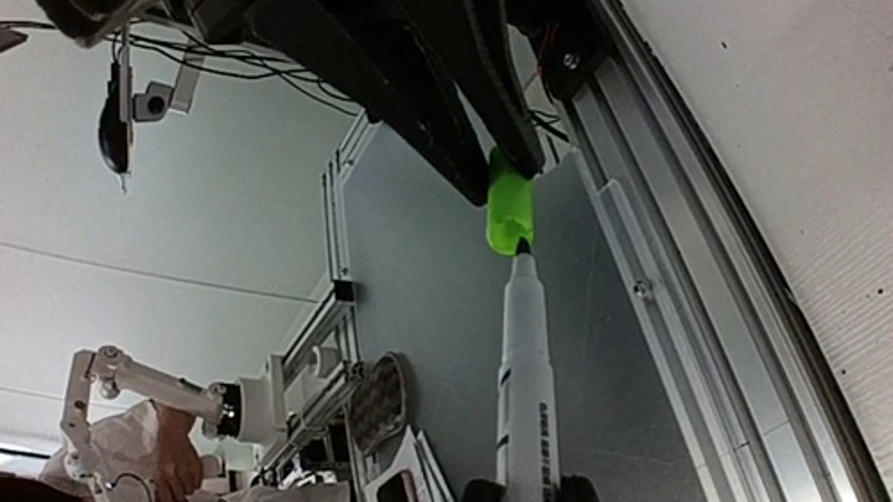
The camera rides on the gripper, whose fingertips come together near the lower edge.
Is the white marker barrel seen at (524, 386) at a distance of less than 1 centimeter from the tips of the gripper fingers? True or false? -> false
